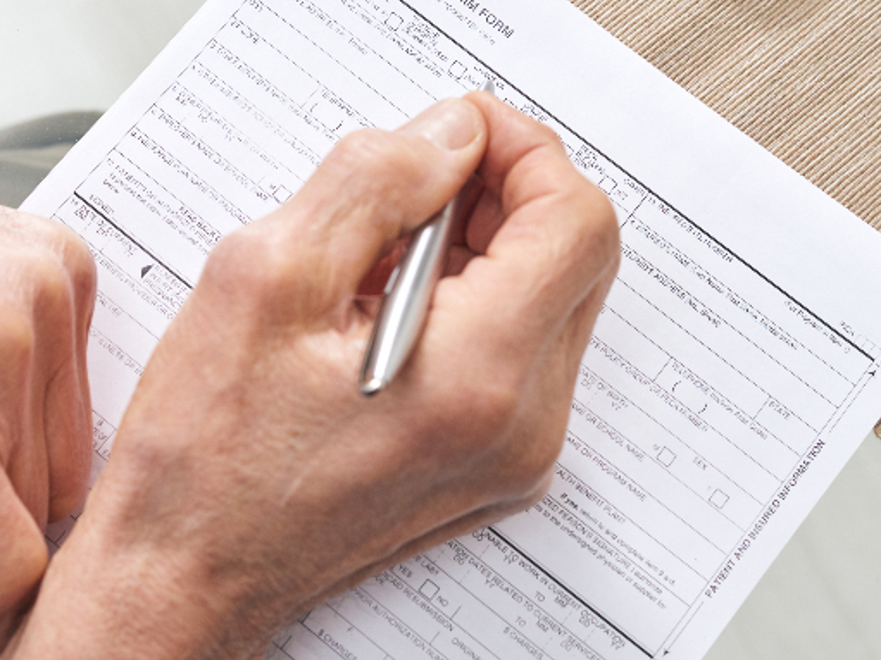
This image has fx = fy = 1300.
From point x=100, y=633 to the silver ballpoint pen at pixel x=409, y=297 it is 124 mm.
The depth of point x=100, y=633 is 352 mm.
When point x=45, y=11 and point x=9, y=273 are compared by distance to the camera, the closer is point x=9, y=273.
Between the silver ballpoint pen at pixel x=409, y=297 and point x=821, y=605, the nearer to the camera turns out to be the silver ballpoint pen at pixel x=409, y=297.
